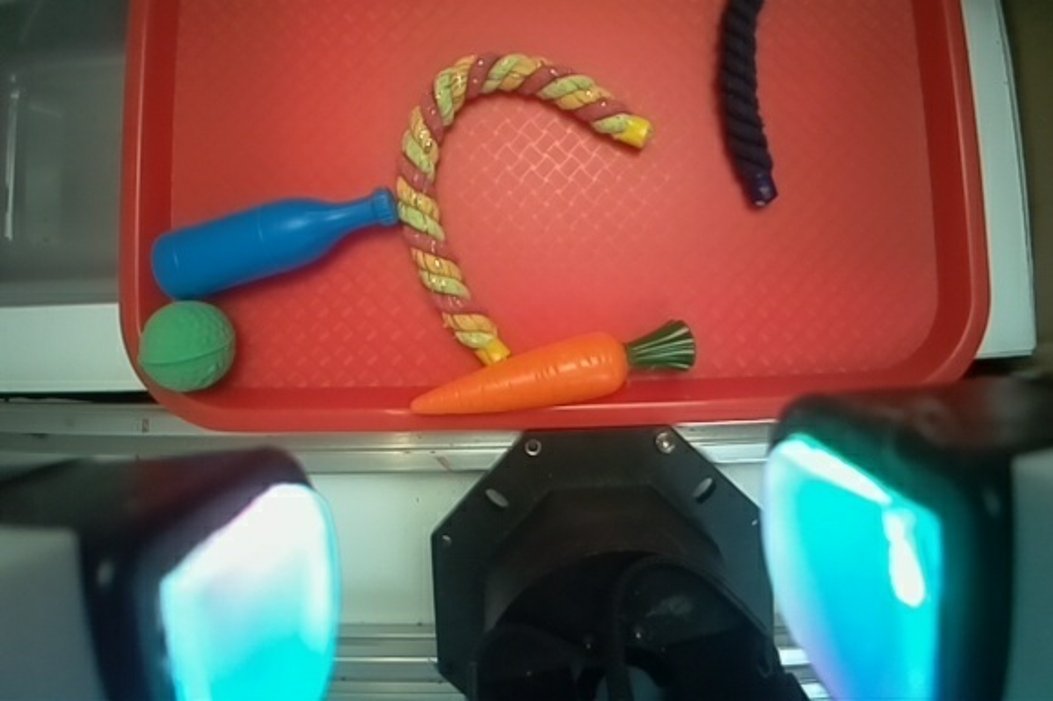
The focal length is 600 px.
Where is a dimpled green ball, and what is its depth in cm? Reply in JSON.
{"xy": [188, 346], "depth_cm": 24.5}
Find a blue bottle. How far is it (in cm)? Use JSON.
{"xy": [265, 243], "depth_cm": 25.6}
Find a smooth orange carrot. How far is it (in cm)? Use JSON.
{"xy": [529, 374], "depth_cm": 25.7}
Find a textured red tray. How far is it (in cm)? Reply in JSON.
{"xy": [822, 281], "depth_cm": 29.0}
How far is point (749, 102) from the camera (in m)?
0.28
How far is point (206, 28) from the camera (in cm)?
29.2
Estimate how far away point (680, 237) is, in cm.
28.9
